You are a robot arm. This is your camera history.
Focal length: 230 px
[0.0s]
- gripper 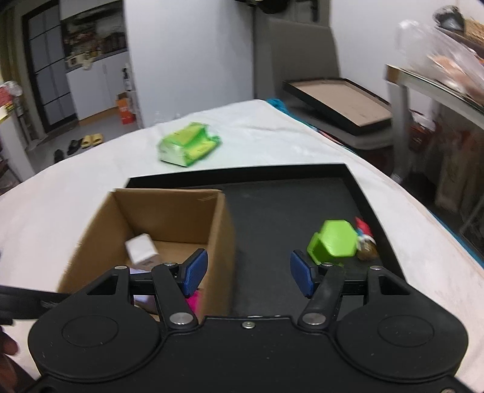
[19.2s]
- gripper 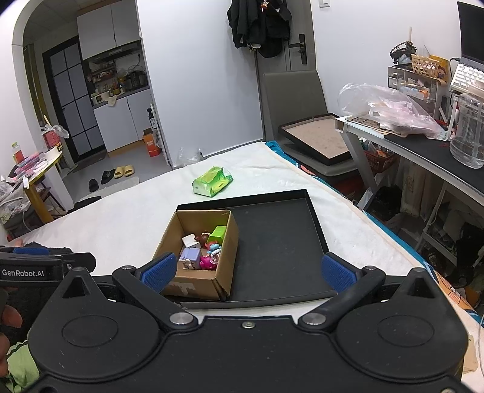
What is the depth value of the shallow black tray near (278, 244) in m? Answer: roughly 0.578 meters
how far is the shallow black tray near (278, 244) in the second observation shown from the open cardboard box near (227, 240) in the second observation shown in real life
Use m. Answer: roughly 0.153 meters
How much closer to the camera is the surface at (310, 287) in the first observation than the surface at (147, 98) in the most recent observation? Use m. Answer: 2.413 meters
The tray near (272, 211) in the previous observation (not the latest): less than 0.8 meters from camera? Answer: yes
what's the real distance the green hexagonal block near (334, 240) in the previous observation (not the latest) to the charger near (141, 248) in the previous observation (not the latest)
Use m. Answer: roughly 0.250 meters
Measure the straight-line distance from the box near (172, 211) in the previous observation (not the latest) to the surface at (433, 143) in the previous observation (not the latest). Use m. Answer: roughly 0.930 meters
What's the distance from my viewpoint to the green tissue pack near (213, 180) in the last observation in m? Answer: roughly 0.837 meters
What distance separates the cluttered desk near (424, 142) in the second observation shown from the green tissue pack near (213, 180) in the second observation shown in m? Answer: roughly 0.725 meters
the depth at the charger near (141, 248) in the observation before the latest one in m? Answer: roughly 0.274 meters
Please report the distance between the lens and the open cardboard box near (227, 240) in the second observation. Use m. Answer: roughly 0.491 meters
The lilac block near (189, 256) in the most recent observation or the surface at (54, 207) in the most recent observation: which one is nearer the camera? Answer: the lilac block near (189, 256) in the most recent observation
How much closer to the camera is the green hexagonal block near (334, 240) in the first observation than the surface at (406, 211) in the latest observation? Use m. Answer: 0.527 meters
